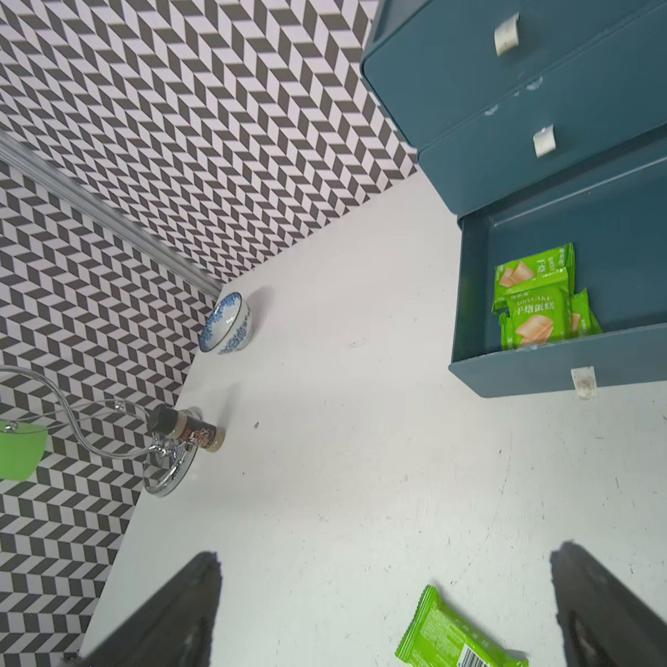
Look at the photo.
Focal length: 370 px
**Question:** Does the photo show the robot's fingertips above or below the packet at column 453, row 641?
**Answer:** Above.

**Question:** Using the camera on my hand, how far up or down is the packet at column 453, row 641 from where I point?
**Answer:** 19.6 cm down.

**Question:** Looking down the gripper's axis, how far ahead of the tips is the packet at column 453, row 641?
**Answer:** Approx. 8.4 cm.

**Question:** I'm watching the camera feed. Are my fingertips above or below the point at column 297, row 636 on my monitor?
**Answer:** Above.

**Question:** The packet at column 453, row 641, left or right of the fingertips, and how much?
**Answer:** 6.3 cm right.

